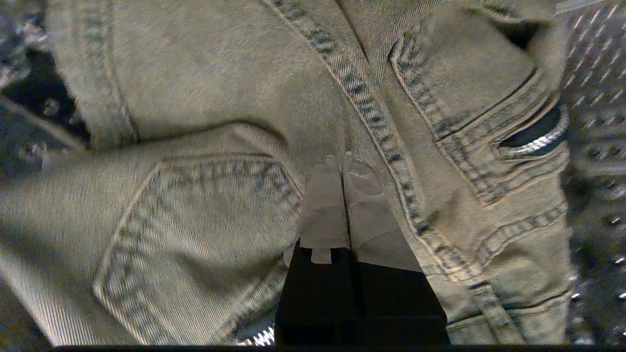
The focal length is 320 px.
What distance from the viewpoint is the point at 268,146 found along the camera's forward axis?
0.150 m

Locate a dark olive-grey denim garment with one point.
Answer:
(195, 97)
